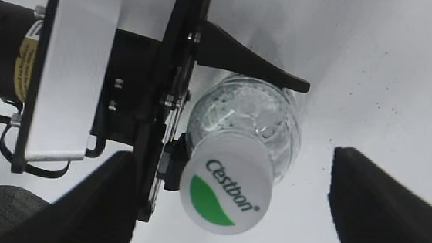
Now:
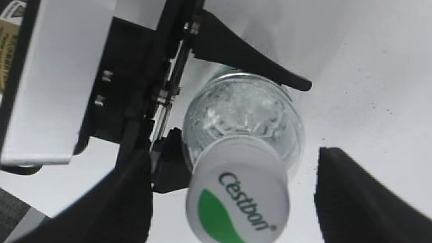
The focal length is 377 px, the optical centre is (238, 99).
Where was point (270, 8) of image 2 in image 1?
[273, 16]
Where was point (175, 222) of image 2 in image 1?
[193, 223]
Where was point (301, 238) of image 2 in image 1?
[313, 238]
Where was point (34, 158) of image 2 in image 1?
[53, 154]
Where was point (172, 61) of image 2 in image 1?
[179, 68]
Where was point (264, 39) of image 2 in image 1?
[269, 46]
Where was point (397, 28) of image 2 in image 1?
[396, 29]
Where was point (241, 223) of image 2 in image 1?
[228, 204]
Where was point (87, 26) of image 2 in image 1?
[94, 38]
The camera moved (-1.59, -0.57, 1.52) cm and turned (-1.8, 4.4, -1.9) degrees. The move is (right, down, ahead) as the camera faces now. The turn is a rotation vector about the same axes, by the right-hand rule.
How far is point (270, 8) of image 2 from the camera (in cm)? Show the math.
In image 1: (273, 16)
Lens distortion: small
Without the rotation = (273, 16) rotated by (1.8, -4.4, 1.9) degrees = (247, 5)
Parallax in x = 247 - 270 = -23 px
Pixels from centre = 247 - 238 = 9 px
Depth = (focal length * move right - pixels from centre * move ahead) / parallax = (377 * (-1.59) - 9 * 1.52) / (-23) = (-599.43 - 13.68) / (-23) = -613.11 / (-23) = 26.7 cm
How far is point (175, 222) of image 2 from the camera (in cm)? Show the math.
In image 1: (193, 223)
Lens distortion: small
Without the rotation = (193, 223) rotated by (1.8, -4.4, 1.9) degrees = (160, 209)
Parallax in x = 160 - 175 = -15 px
Pixels from centre = 160 - 238 = -78 px
Depth = (focal length * move right - pixels from centre * move ahead) / parallax = (377 * (-1.59) - (-78) * 1.52) / (-15) = (-599.43 - (-118.56)) / (-15) = -480.87 / (-15) = 32.1 cm
